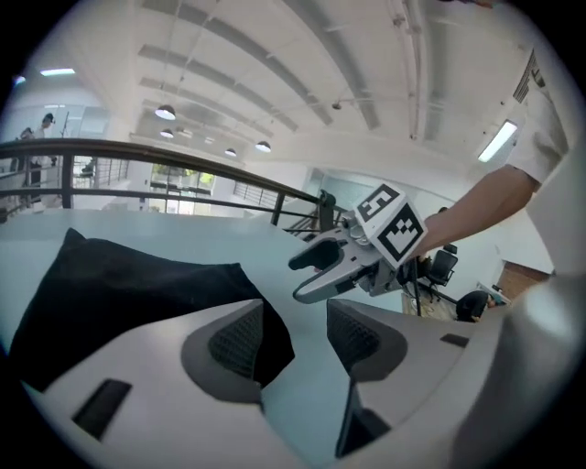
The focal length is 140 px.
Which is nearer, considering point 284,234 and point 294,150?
point 284,234

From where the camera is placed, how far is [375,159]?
11.028ft

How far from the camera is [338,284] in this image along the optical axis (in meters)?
0.16

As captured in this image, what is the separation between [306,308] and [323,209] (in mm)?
1305

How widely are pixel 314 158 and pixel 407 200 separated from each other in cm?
511.4

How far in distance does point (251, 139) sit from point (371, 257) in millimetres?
7657

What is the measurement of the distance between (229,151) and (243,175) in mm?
6487

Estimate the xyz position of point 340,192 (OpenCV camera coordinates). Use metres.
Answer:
(1.840, -1.620, 5.397)

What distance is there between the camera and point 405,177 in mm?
2919

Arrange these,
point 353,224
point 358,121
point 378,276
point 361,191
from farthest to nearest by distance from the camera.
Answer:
point 361,191 → point 358,121 → point 353,224 → point 378,276

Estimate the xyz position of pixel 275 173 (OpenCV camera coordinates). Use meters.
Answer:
(-0.853, -2.527, 5.645)

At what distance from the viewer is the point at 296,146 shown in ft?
16.25

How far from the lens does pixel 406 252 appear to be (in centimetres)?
13.7

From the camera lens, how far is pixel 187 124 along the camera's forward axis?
13.455 feet

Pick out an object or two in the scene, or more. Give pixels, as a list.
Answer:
- bag [137, 284]

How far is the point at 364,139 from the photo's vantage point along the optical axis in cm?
349.2

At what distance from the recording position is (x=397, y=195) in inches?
5.20

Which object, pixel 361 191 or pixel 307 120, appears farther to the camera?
pixel 361 191
